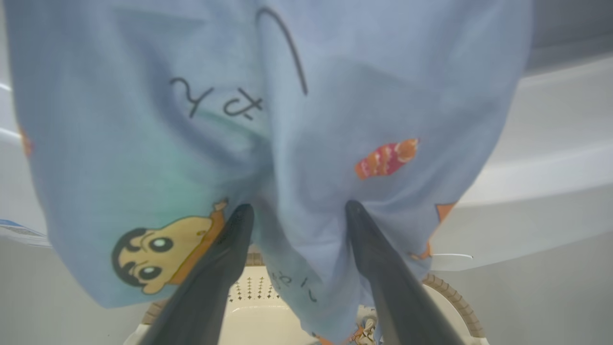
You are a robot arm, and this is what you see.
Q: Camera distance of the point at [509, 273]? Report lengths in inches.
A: Roughly 15.7in.
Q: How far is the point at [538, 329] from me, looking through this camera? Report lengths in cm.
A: Roughly 35.4cm.
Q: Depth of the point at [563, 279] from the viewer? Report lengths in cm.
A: Roughly 41.8cm.
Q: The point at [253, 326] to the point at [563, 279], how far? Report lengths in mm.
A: Roughly 565mm.
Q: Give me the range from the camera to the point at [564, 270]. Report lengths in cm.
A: Roughly 43.0cm.
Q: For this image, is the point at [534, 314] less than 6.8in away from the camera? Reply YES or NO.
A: NO.
